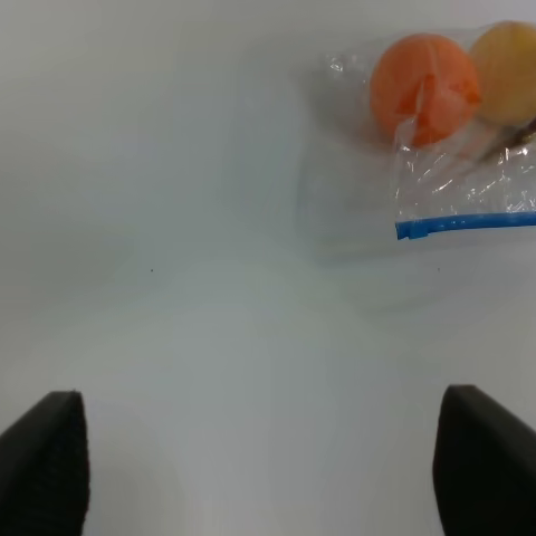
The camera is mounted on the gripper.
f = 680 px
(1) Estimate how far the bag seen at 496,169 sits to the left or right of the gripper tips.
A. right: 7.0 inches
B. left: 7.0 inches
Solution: A
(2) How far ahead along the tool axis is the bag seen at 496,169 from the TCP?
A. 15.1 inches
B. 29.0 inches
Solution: A
